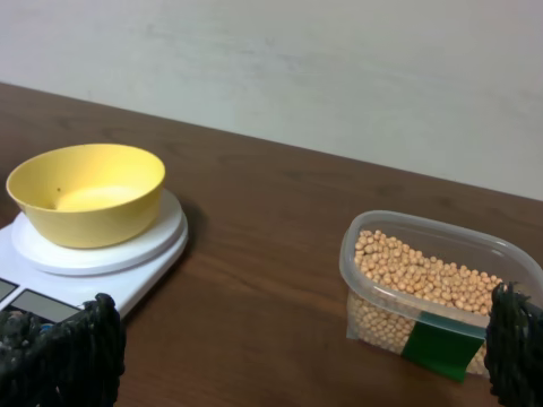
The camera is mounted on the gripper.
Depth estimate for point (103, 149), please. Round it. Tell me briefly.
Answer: The distance between the lens and point (103, 149) is 36 cm.
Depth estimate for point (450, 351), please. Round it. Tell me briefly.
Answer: The distance between the lens and point (450, 351) is 25 cm.
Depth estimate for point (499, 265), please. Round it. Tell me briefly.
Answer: The distance between the lens and point (499, 265) is 30 cm.
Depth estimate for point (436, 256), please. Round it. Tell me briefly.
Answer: The distance between the lens and point (436, 256) is 32 cm.
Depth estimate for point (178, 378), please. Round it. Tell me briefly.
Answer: The distance between the lens and point (178, 378) is 26 cm.
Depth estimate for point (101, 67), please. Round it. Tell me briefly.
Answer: The distance between the lens and point (101, 67) is 67 cm.
